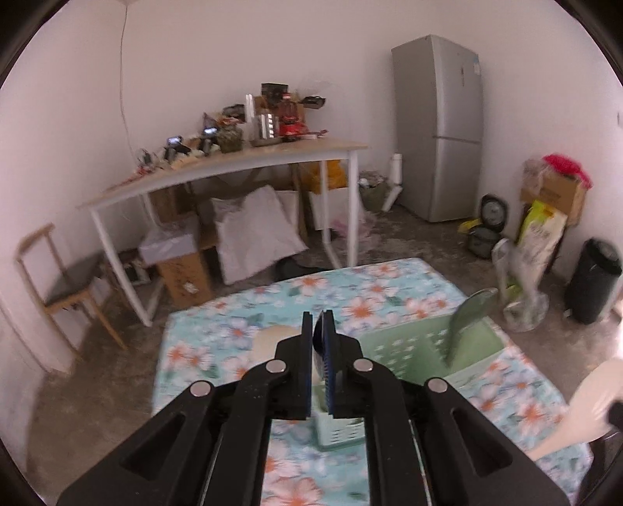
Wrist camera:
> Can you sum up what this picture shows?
A black gripper reaches over a table with a floral cloth and a green plastic basket, in a white-walled room with a fridge and a cluttered table.
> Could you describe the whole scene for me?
In the foreground, a dark two-fingered gripper hangs over a table covered in a blue cloth with flowers, where a light green basket and some utensils can be seen. Behind it, a long table with white legs holds assorted items, with bags and boxes stored underneath. A wooden chair stands on the left, and a tall grey fridge stands toward the right against white walls.
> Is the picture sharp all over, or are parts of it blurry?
It is rather soft overall, with noticeable blur in places.
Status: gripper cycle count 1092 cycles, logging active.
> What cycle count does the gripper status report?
The status reports 1092 cycles.
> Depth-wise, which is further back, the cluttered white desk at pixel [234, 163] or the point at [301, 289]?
The cluttered white desk at pixel [234, 163].
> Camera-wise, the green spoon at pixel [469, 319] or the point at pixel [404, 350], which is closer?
The green spoon.
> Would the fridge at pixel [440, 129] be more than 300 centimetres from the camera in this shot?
No.
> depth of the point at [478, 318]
18.0 centimetres.
